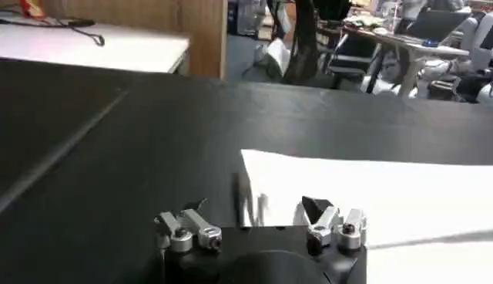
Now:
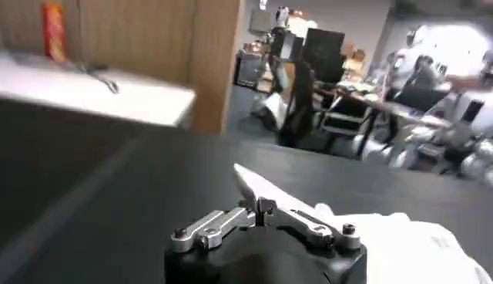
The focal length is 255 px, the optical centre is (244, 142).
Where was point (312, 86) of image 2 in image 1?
[315, 24]
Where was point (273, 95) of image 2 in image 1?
[275, 41]
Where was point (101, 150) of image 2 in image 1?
[89, 102]
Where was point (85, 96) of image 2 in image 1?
[69, 52]
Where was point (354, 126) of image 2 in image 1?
[363, 66]
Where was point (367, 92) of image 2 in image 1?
[376, 26]
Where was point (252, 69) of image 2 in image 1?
[251, 15]
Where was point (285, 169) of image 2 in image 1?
[289, 107]
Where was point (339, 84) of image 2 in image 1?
[345, 20]
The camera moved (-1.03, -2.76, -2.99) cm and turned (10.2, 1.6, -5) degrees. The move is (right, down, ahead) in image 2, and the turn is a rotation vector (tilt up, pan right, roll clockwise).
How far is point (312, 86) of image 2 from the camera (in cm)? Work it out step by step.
Match in image 1: (315, 24)
Lens distortion: small
Without the rotation = (315, 24) rotated by (-10.2, -1.6, 5) degrees = (311, 82)
Shift in y = 82 - 86 = -4 px, too small to triangulate
Depth ≈ 157.9 cm
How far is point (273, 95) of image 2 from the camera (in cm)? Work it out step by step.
Match in image 1: (275, 41)
Lens distortion: small
Without the rotation = (275, 41) rotated by (-10.2, -1.6, 5) degrees = (273, 93)
Shift in y = 93 - 95 = -2 px, too small to triangulate
Depth ≈ 362.4 cm
